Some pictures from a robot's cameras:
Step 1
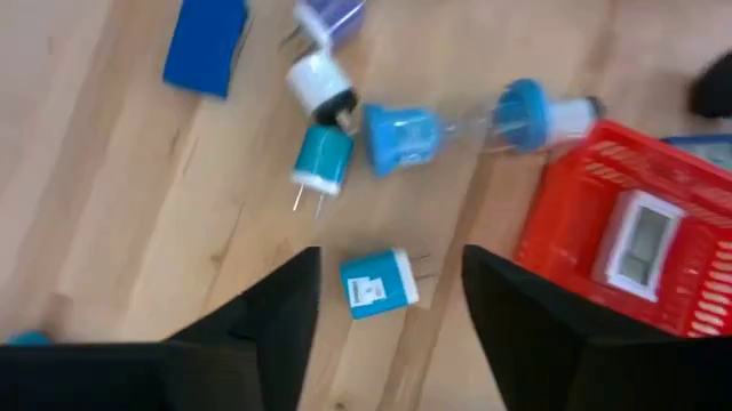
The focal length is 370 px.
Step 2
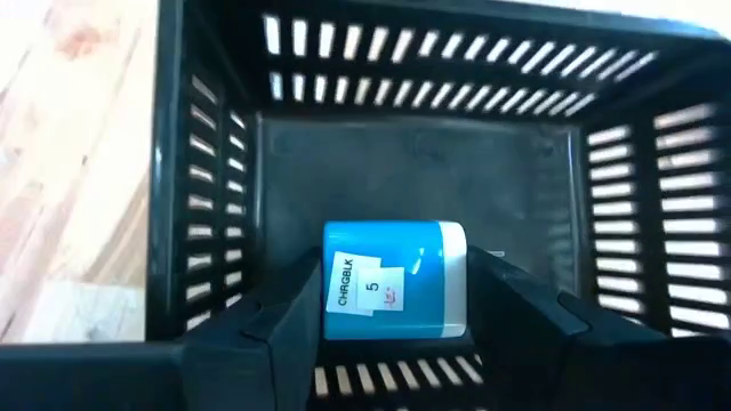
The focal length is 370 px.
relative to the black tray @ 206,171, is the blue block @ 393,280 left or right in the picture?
right
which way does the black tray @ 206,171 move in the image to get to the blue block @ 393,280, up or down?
down
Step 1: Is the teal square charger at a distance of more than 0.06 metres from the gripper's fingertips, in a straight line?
yes
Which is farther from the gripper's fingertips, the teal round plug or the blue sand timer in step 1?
the blue sand timer
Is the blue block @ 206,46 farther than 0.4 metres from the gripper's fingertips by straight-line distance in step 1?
no
